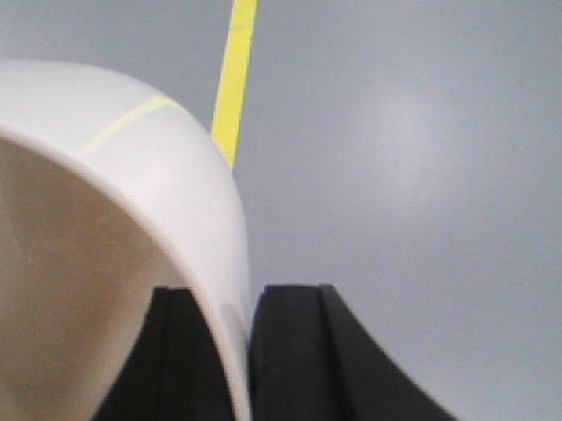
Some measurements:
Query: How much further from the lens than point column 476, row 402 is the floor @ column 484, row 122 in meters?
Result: about 0.191 meters
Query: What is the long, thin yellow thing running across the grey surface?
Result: A yellow stripe
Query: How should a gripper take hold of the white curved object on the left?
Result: Grip it gently by its edge, without squeezing too hard.
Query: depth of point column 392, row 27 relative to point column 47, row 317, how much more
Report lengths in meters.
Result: about 1.274 meters
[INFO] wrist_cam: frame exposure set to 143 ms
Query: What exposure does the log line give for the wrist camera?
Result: 143 ms
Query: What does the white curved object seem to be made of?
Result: Smooth plastic or ceramic, by its look
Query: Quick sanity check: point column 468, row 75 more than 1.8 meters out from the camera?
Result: no
